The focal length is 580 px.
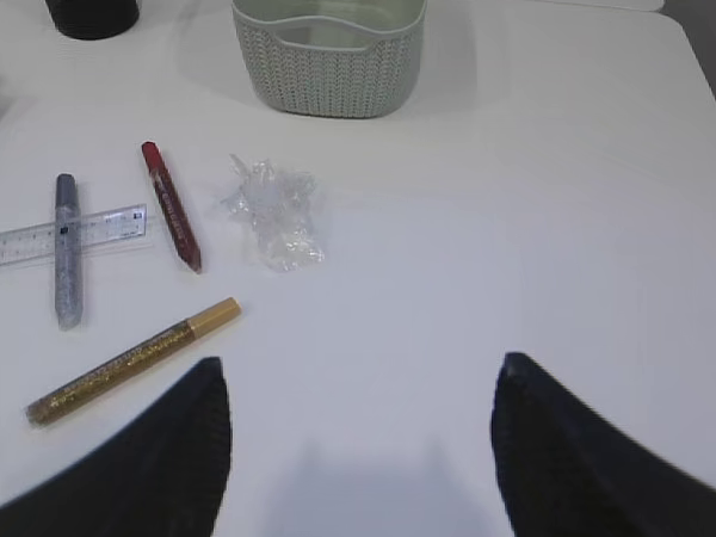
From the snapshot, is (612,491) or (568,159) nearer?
(612,491)

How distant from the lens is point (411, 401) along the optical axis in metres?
0.356

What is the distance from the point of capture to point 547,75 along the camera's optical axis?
554 mm

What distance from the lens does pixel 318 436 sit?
0.342 m

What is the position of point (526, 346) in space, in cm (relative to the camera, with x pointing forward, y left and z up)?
(38.2, -11.0, -5.1)

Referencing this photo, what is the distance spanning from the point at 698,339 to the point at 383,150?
10.51 inches

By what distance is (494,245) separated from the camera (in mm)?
430

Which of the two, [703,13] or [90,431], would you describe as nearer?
[90,431]

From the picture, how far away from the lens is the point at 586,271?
420 mm

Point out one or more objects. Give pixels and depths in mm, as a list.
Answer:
- grey glue (65, 248): 394 mm
- basket (331, 49): 433 mm
- red glue (171, 207): 420 mm
- plastic sheet (273, 207): 440 mm
- gold glue (129, 362): 352 mm
- ruler (112, 228): 399 mm

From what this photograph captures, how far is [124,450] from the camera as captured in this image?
8.4 cm

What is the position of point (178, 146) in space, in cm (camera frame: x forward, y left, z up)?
(47.5, 14.5, 9.9)

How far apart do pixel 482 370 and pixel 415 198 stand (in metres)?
0.148

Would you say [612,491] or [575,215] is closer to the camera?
[612,491]

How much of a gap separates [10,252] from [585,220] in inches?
16.20

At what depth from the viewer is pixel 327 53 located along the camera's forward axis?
0.436 m

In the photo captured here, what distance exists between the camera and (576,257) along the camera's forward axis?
42.7cm

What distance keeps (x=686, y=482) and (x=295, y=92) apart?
44.7 centimetres
